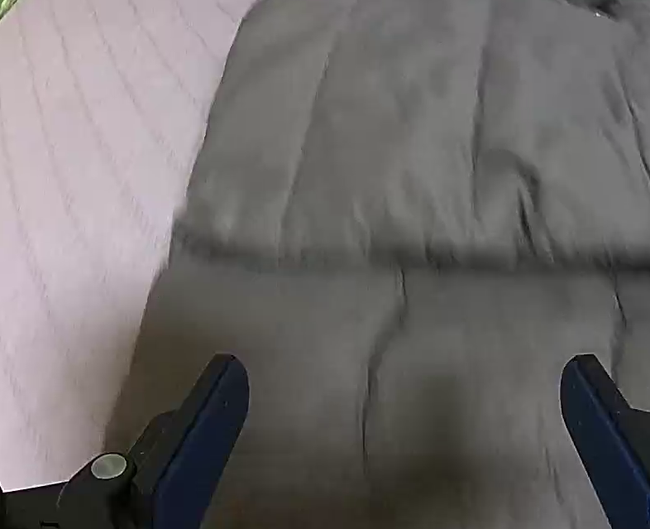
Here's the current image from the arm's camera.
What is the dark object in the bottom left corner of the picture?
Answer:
A gripper finger
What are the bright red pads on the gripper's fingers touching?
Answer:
The pads on the gripper's fingers are dark blue, not bright red, and they aren't gripping anything.
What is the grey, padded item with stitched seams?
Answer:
It looks like a folded piece of quilted, puffy fabric, possibly a jacket.
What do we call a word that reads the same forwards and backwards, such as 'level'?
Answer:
A word that reads the same in both directions is called a palindrome.
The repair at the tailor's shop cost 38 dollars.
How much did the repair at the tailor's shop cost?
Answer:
38 dollars
From this vantage point, how far off is the grey-olive puffy jacket located at x=533, y=137?
Answer:
About 18.4 cm from the camera.
